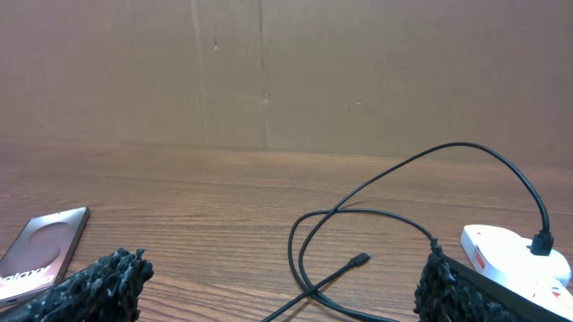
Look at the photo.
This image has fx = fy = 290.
**Question:** What direction, left or right, puts the gripper in line with the connector seen at (542, 244)? Reply in plain English.
**Answer:** To center on the connector seen at (542, 244), the arm must translate right.

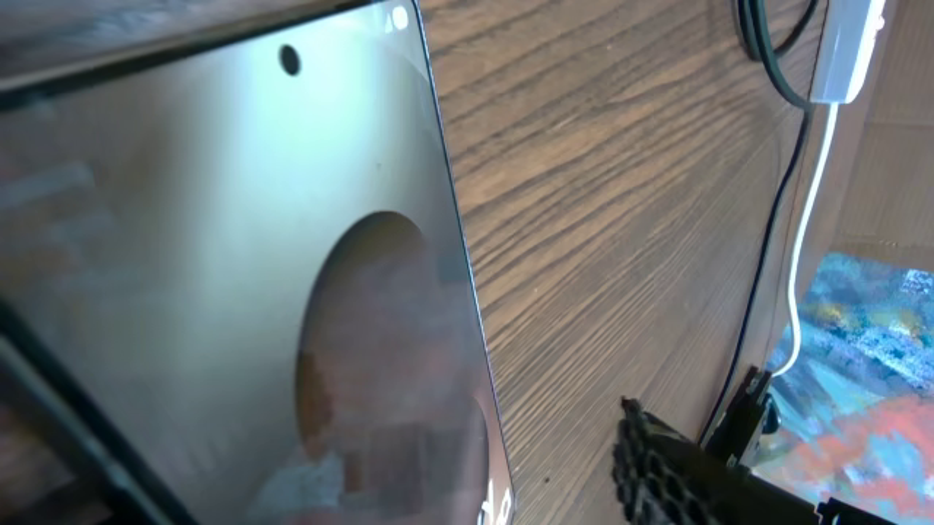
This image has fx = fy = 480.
**Question:** What direction, left or right, puts the gripper in line with the phone? Reply in plain English.
**Answer:** To center on the phone, the arm must translate left.

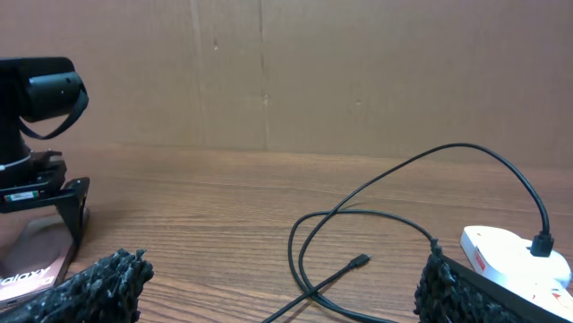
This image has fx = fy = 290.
**Question:** What direction, left or right, puts the gripper in line with the connector seen at (542, 246)? Reply in plain English.
**Answer:** To center on the connector seen at (542, 246), the arm must translate right.

